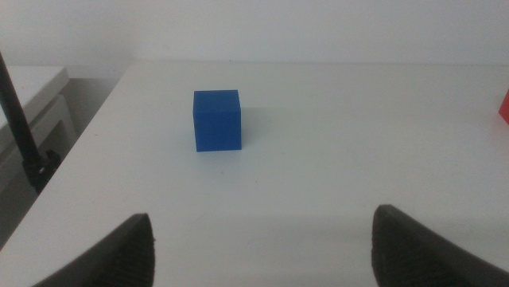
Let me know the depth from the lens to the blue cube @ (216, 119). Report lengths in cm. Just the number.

37.8

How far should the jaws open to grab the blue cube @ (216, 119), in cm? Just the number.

4.9

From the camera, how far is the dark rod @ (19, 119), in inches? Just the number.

16.9

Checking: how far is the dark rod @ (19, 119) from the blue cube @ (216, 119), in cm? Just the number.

24.5

